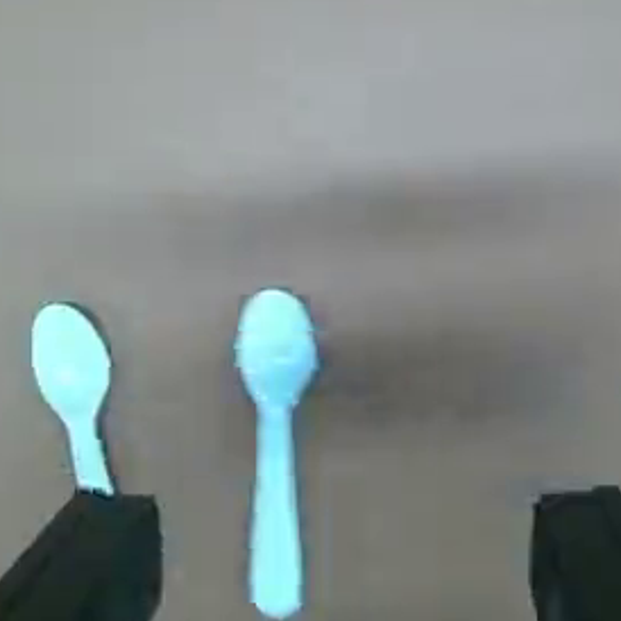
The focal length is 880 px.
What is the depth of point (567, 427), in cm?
40.9
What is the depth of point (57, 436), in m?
0.40
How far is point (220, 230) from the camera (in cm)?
39.5
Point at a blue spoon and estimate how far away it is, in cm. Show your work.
Location: (277, 359)
Edge pixels: (277, 291), (277, 617)
Size in pixels = 617 − 291 = 326 px
Real size ≈ 15.7 cm
Distance from the camera = focal length × real size / size in pixels = 880 × 15.7 / 326 = 42.4 cm
